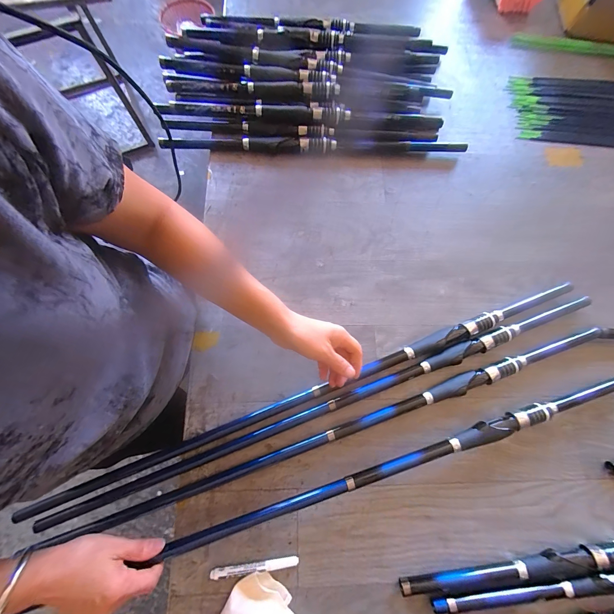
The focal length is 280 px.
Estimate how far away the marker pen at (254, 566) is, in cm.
39.7
